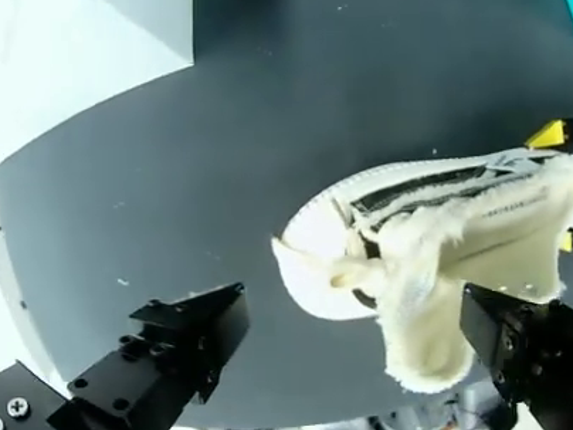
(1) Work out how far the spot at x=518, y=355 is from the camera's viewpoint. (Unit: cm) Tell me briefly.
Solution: The spot at x=518, y=355 sits about 5.8 cm away.
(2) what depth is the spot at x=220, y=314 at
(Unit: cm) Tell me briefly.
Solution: Roughly 9.1 cm from the viewpoint.
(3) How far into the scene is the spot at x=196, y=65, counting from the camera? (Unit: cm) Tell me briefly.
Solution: I'd say 21.2 cm.
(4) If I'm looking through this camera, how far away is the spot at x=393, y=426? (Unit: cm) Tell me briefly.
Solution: That's 79.9 cm.
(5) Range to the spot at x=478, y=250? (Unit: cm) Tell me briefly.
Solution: 19.9 cm from the camera.
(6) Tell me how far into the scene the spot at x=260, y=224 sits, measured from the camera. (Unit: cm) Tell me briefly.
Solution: Looks like 23.3 cm.
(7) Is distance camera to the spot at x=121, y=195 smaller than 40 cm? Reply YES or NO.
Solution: YES
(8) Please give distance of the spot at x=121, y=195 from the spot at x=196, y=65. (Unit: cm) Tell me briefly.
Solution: That's roughly 12.6 cm.
